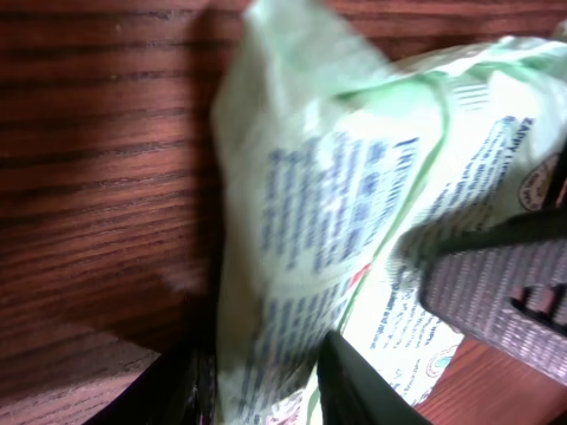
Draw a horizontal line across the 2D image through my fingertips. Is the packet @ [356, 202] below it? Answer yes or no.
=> no
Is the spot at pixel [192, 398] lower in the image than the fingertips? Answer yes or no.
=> yes
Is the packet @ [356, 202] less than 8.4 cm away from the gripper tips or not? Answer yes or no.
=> yes
